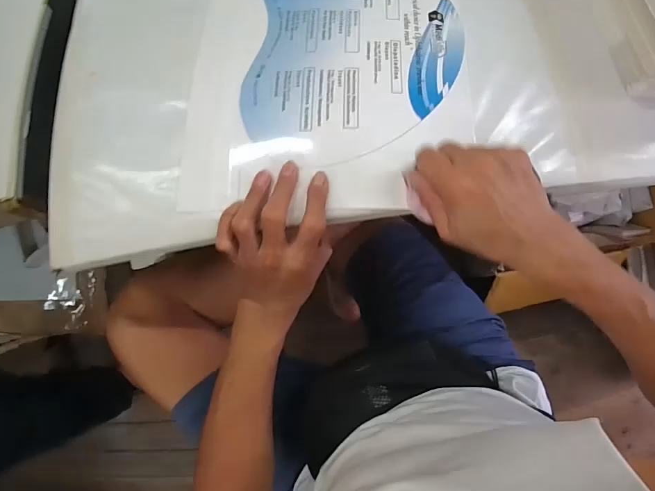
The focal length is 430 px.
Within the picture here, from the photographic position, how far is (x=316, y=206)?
1.180 ft

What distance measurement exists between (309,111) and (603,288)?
0.301 metres

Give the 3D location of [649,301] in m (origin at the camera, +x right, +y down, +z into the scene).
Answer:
(0.261, 0.045, 0.275)

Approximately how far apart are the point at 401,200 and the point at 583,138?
0.218 meters

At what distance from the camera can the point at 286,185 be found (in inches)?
14.28

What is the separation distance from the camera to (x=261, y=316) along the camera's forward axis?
420 mm

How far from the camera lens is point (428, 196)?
34.2cm

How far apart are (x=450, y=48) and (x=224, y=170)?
257 mm

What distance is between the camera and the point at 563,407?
1049 millimetres

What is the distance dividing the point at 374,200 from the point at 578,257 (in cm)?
18.0

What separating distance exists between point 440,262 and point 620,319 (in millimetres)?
310

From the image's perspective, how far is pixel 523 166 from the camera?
1.040 ft

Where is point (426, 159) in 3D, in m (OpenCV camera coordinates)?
(0.081, -0.072, 0.341)

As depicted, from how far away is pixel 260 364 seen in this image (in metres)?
0.413

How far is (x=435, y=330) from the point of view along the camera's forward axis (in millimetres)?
510

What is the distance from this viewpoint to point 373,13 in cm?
40.4

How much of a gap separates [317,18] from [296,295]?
0.933 feet

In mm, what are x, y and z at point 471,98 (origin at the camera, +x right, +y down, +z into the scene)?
(138, -147, 388)
